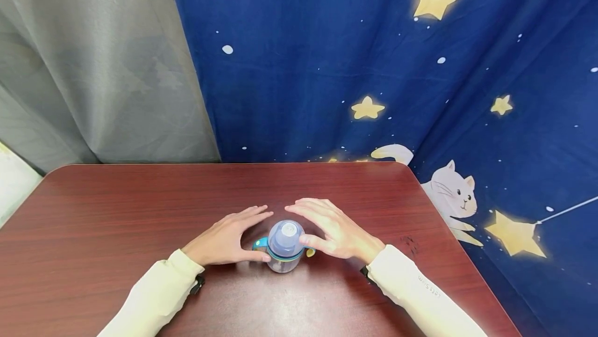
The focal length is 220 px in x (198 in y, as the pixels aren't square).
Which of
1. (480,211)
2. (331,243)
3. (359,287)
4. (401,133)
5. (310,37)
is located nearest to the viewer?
(331,243)

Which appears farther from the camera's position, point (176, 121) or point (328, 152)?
point (328, 152)

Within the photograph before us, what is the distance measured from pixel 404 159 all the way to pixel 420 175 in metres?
0.079

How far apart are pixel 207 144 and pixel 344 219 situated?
1.392 feet

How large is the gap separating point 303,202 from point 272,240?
0.092 metres

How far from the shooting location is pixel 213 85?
0.448m

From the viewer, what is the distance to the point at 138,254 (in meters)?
0.421

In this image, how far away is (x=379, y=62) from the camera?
0.461 metres

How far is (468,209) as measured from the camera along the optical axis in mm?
529

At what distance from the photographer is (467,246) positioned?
0.543 meters

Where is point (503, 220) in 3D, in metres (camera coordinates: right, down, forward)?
(0.413, 0.121, 0.459)

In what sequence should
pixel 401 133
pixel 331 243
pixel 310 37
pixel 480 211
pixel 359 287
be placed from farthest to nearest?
pixel 401 133, pixel 480 211, pixel 359 287, pixel 310 37, pixel 331 243

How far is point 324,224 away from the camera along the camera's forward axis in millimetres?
368

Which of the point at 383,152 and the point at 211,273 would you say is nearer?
the point at 211,273

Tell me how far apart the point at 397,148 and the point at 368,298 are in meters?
0.463

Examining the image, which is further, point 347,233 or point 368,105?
point 368,105

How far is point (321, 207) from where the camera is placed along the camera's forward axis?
1.296 feet

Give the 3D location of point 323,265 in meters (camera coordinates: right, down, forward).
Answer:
(0.040, 0.227, 0.465)

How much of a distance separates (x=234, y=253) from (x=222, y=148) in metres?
0.323

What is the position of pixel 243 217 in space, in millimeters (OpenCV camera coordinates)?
(-114, 103, 414)

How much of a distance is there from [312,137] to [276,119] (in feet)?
0.390

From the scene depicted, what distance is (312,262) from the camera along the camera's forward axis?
463 millimetres

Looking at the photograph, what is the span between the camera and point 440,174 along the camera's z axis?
2.007 ft
